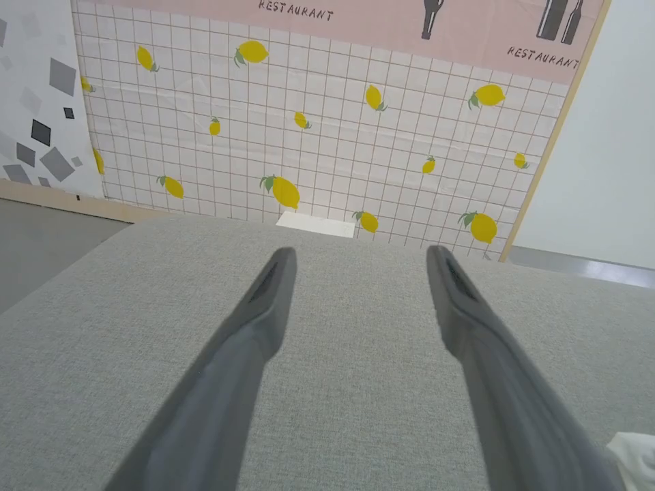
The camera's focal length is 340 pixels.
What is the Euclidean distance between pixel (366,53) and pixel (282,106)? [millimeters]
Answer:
approximately 247 millimeters
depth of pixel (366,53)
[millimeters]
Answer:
approximately 769 millimeters
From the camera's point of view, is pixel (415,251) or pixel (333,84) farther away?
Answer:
pixel (333,84)
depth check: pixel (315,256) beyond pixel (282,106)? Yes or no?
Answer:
no
